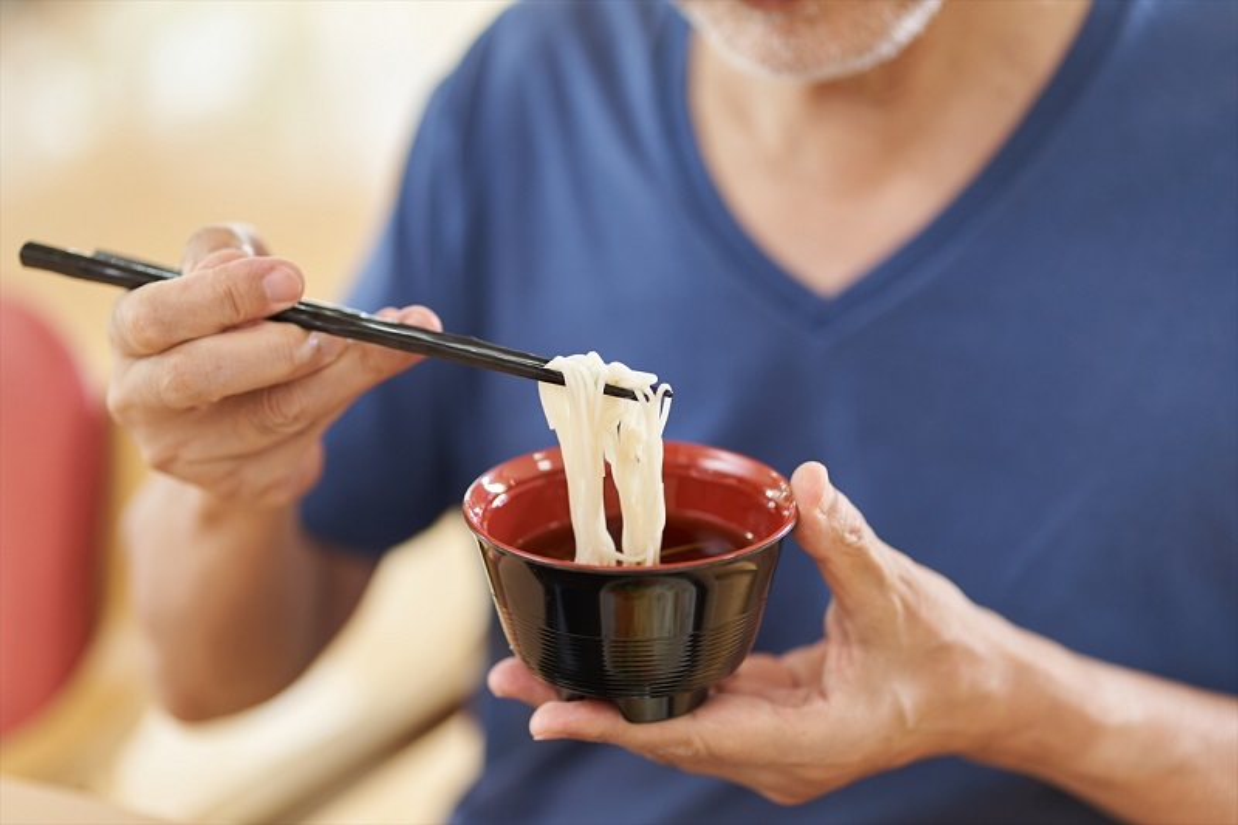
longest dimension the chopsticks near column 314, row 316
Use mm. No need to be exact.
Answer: 226 millimetres
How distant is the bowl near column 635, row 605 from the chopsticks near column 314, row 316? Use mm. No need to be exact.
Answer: 161 millimetres
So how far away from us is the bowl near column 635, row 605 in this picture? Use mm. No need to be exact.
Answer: 601 millimetres
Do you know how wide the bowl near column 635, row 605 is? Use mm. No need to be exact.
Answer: 91 millimetres
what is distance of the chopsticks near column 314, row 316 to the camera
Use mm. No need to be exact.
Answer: 673 millimetres
